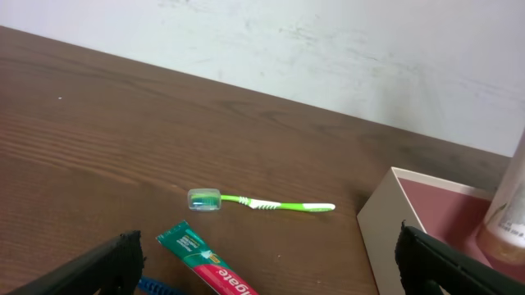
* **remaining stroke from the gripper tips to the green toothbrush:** 18.0 cm
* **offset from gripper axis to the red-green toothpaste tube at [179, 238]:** left by 8.3 cm, down by 12.0 cm
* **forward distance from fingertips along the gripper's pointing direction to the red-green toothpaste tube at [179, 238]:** 12.2 cm
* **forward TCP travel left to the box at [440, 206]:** 20.3 cm
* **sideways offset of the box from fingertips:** right by 22.6 cm
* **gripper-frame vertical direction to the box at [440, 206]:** down
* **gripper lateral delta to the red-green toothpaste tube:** left by 8.3 cm
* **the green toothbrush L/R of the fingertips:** left
